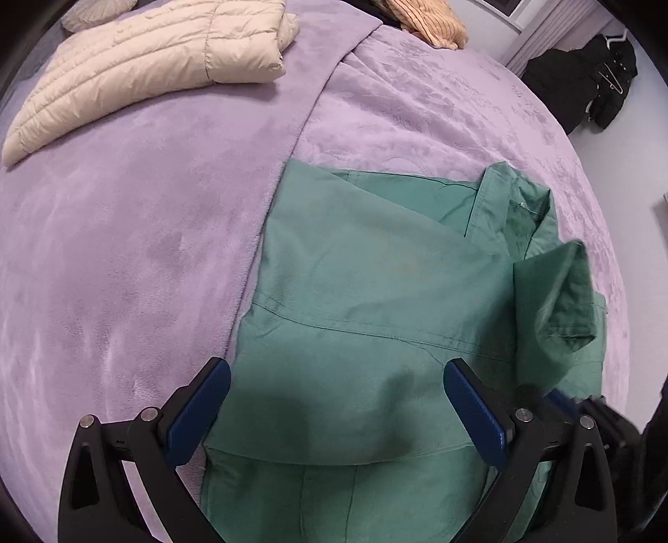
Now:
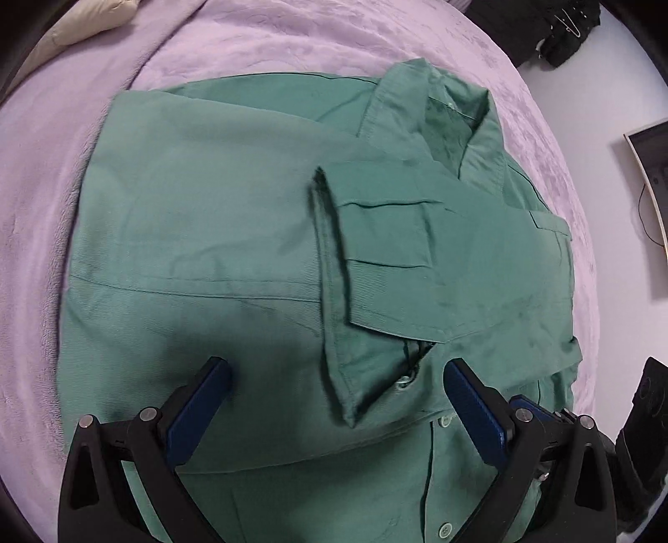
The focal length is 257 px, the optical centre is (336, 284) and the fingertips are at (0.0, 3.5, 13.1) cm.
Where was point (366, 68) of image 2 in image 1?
[466, 172]
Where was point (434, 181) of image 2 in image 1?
[510, 272]
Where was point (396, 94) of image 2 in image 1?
[489, 202]
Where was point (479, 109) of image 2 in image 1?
[542, 206]
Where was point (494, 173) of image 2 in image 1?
[549, 261]
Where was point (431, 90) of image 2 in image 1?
[511, 193]
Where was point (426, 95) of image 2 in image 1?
[508, 200]
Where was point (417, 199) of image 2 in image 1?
[499, 286]
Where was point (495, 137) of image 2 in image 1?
[553, 230]
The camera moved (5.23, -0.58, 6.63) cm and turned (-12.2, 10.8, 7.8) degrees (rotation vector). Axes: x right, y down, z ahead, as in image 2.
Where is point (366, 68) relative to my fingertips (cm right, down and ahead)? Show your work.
Same point in image 1: (466, 172)
Lens distortion: too large to triangulate
Depth by eye ≈ 15.9 cm
Right of the camera ≈ 2.5 cm
Down from the camera ≈ -18.3 cm
From the fingertips = (right, down, depth) − fingertips = (2.5, -18.3, 15.9) − (0.0, 3.5, 13.1) = (2.5, -21.8, 2.8) cm
Is that point where the fingertips would close? no
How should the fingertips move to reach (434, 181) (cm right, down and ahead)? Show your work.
Same point in image 1: (510, 272)
Lens distortion: too large to triangulate
Depth by eye ≈ 14.7 cm
Right of the camera ≈ 6.3 cm
Down from the camera ≈ -6.6 cm
From the fingertips = (right, down, depth) − fingertips = (6.3, -6.6, 14.7) − (0.0, 3.5, 13.1) = (6.3, -10.1, 1.6) cm
Is that point where the fingertips would close? no
